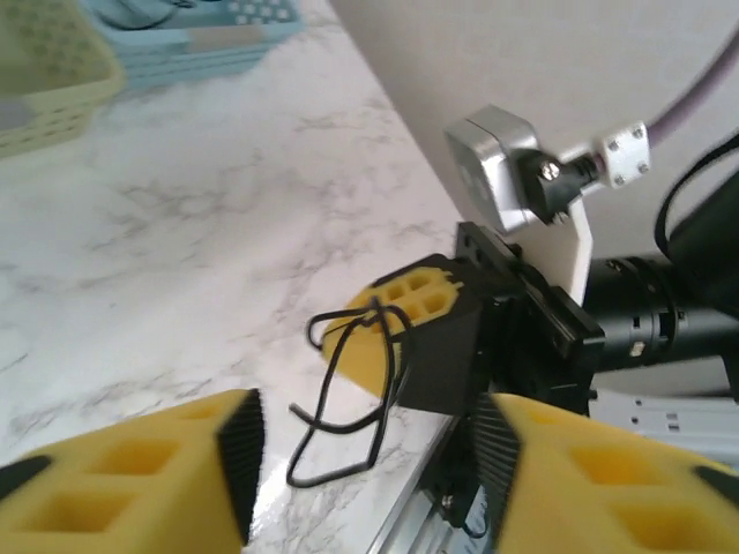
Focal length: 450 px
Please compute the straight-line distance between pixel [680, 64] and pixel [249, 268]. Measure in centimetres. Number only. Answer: 52.8
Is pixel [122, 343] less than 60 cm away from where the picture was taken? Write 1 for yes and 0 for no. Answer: 1
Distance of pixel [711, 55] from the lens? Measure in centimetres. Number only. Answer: 49.0
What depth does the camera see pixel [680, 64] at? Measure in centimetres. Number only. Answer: 50.7
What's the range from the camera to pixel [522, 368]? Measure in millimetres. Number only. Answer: 189
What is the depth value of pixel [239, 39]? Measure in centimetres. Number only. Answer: 37.2
